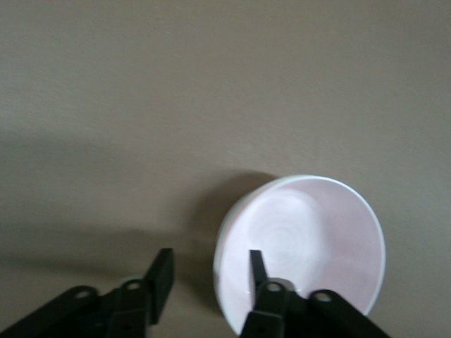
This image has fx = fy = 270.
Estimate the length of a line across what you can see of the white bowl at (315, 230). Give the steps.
Physical size ≈ 12.0 cm
Edge pixels: (213, 263), (383, 236)
Apparent size = sqrt((383 - 213)^2 + (263 - 236)^2) = 172 px
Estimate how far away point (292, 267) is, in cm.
21.3
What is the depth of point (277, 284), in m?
0.118
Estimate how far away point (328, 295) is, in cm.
10.8
